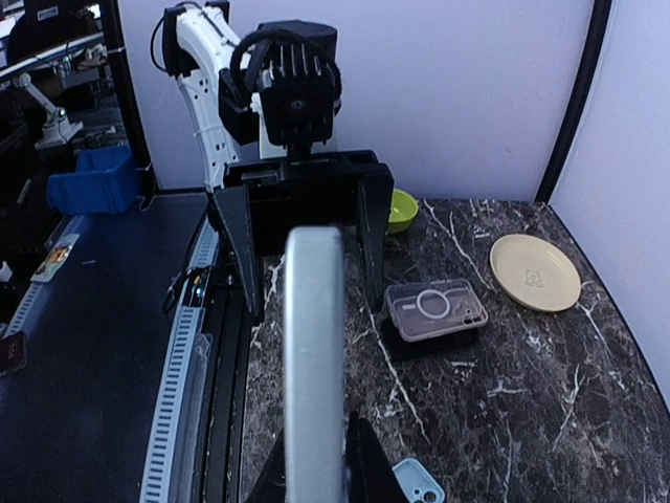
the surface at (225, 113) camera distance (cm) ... 31.5
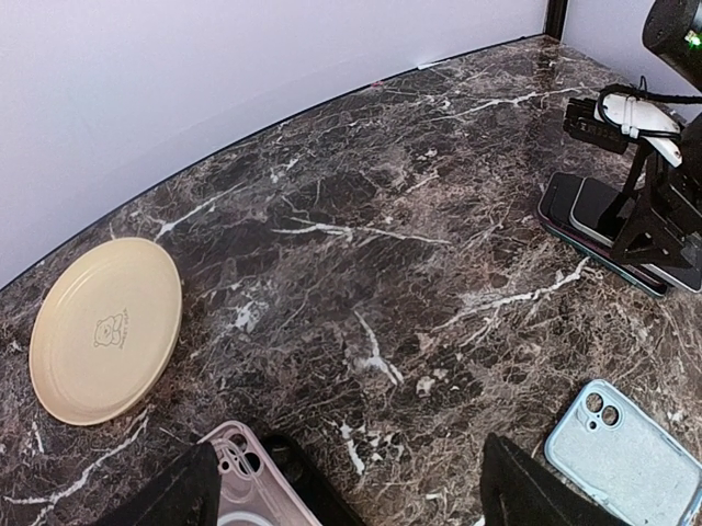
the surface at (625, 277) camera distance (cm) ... 28.0
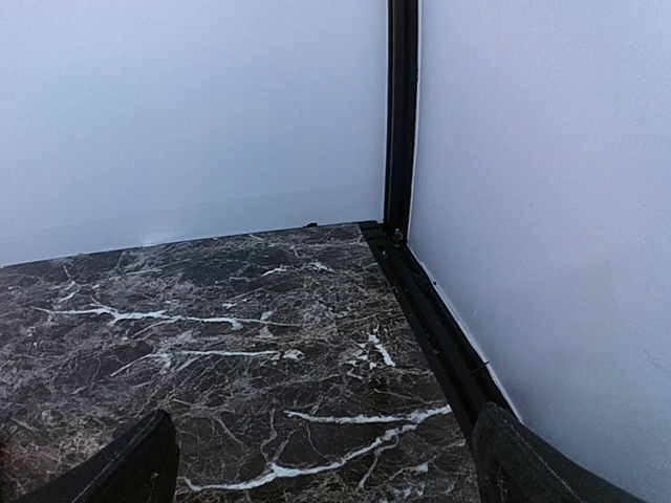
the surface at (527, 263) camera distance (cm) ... 24.9
